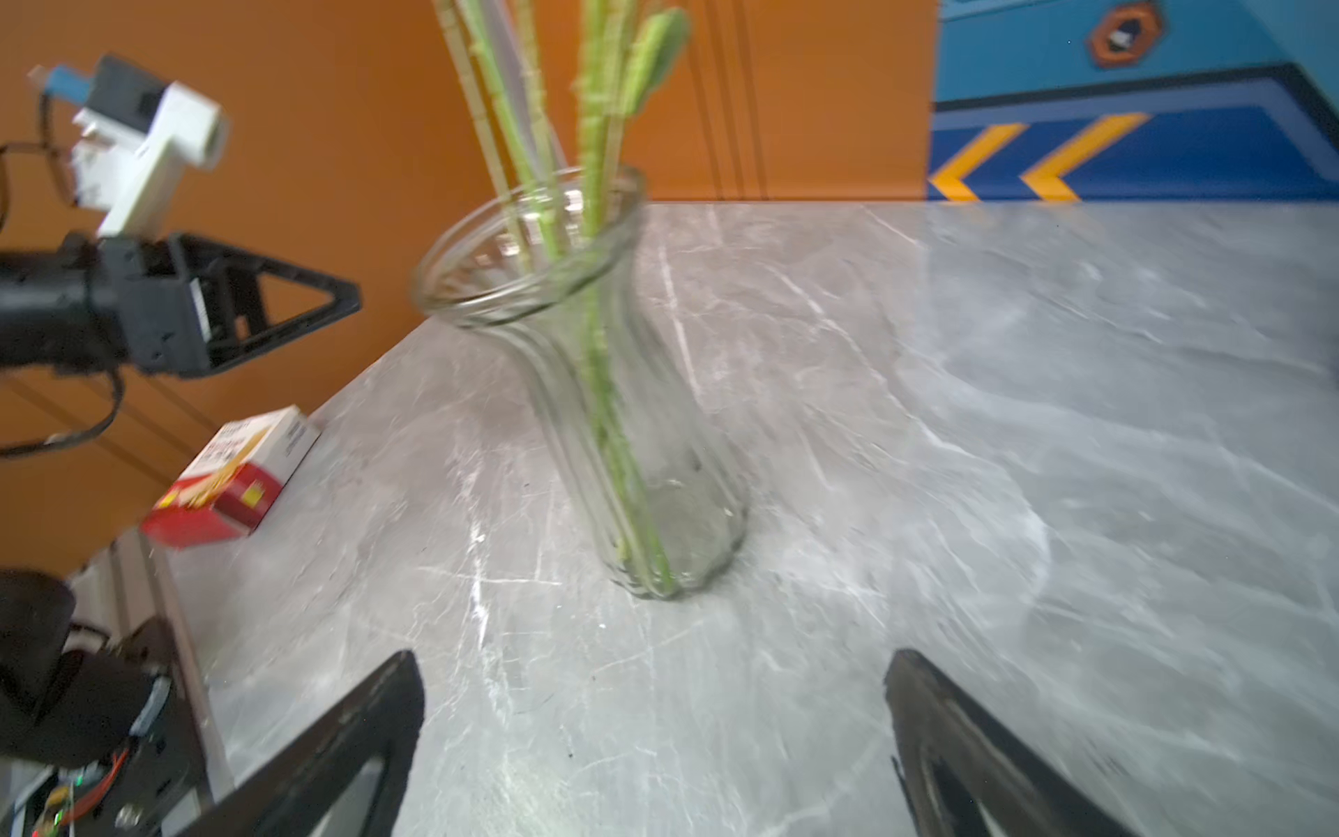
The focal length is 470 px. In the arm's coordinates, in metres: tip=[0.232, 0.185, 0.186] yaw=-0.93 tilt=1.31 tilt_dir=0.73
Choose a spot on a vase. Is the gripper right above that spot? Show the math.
Vase: pixel (532, 283)
Going straight down, the gripper lands at: (777, 821)
Error right in the picture ≈ -0.026 m
Error up in the picture ≈ 0.101 m
Picture right, in the arm's axes = (cos(yaw), sin(yaw)) = (cos(-0.93), sin(-0.93)) = (0.598, -0.802)
Picture up, in the arm's axes = (-sin(yaw), cos(yaw)) = (0.802, 0.598)
Move = error right × picture right + error up × picture up = -0.026 × (0.598, -0.802) + 0.101 × (0.802, 0.598) = (0.065, 0.081) m
New position = tip + move = (0.232, 0.185) + (0.065, 0.081) = (0.297, 0.266) m
Distance to move = √(0.065² + 0.081²) = 0.104 m
Lined up (within 0.02 m)? 0.104 ≥ 0.02, so no
